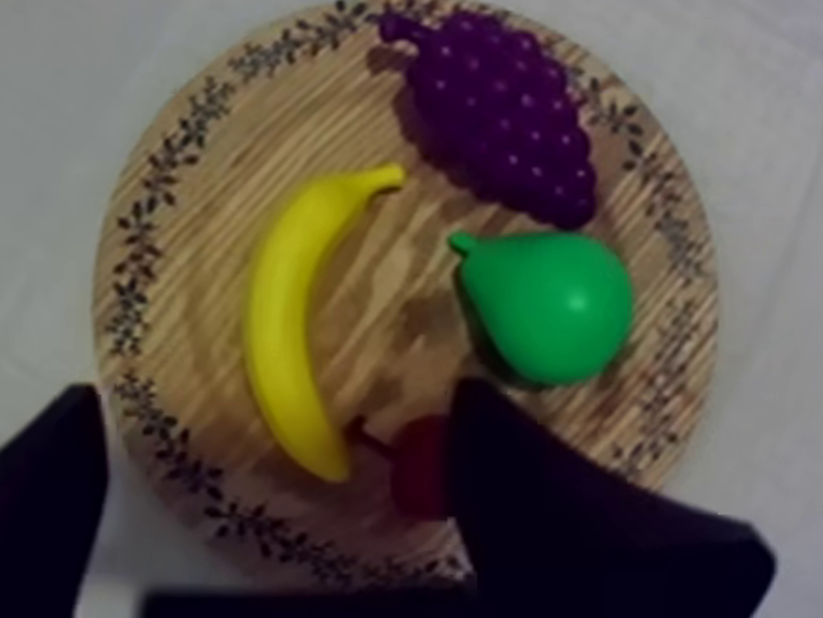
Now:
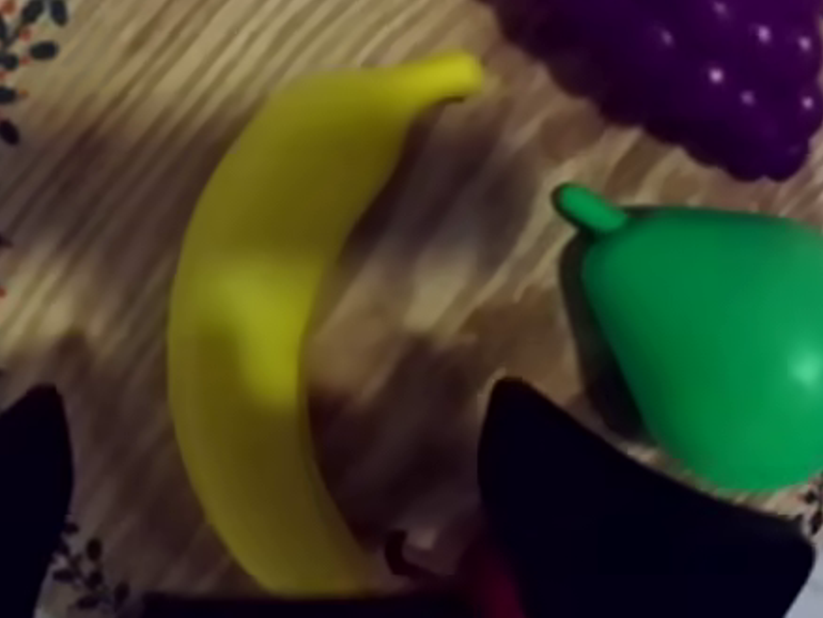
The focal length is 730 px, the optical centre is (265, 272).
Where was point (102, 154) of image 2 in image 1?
[216, 214]
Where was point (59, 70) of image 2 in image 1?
[198, 170]
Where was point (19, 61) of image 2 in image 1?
[178, 163]
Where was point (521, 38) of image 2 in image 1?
[431, 160]
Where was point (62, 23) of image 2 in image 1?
[202, 147]
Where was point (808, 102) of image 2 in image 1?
[581, 173]
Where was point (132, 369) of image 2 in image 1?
[221, 325]
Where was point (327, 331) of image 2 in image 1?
[326, 310]
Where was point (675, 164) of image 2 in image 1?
[521, 222]
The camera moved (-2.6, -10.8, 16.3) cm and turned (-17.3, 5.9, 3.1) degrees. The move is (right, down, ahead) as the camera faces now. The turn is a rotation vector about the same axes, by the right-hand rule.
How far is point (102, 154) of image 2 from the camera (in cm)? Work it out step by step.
In image 1: (216, 214)
Lens distortion: small
Corrected for the turn = (216, 214) rotated by (17.3, -5.9, -3.1) degrees = (123, -18)
Disparity in y = -18 − 154 = -172 px
Pixels from centre = -18 − 272 = -290 px
Depth = (focal length × move down − pixels from centre × move ahead) / disparity = (730 × (-10.8) − (-290) × 16.3) / (-172) = (-7884 − (-4727)) / (-172) = -3157 / (-172) = 18.4 cm
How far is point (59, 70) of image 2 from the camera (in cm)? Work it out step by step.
In image 1: (198, 170)
Lens distortion: too large to triangulate
Depth ≈ 17.8 cm
